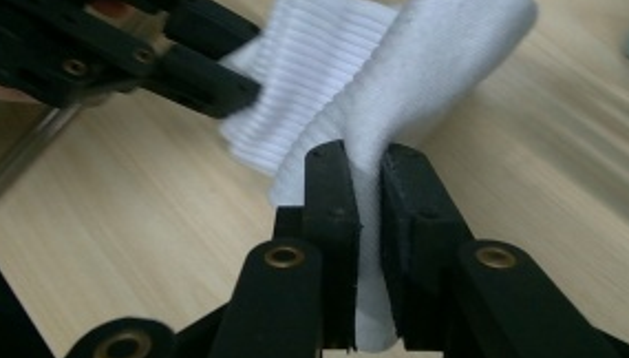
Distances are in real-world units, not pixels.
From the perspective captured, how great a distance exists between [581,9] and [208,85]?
140 millimetres

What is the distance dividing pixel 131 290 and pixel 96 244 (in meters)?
0.027

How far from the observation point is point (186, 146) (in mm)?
207

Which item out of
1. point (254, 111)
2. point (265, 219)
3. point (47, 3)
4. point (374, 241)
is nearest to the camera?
point (374, 241)

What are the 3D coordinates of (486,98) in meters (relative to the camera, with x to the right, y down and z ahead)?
(0.064, -0.030, 0.177)

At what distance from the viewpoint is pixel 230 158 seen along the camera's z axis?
20.0cm

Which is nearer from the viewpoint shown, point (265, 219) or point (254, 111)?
point (254, 111)

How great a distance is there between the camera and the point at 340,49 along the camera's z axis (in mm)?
151

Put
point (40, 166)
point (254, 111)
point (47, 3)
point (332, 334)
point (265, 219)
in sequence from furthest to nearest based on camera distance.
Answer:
point (40, 166) > point (265, 219) > point (254, 111) > point (47, 3) > point (332, 334)

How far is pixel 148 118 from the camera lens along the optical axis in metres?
0.215

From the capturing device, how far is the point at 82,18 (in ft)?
0.454

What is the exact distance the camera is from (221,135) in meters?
0.190

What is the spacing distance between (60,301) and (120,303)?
1.17 inches

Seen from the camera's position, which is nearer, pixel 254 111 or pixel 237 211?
pixel 254 111

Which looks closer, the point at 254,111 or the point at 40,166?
the point at 254,111

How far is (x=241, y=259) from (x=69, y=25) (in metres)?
0.102

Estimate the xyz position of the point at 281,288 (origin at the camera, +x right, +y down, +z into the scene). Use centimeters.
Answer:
(-0.4, 1.4, 6.2)

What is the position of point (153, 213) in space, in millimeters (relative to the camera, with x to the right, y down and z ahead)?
(-68, 14, 205)

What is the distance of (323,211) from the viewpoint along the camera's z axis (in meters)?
0.076

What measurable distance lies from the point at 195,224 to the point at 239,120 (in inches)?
2.00

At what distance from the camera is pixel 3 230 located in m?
0.224

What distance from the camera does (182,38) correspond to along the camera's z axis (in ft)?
0.584

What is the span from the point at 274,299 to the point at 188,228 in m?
0.147
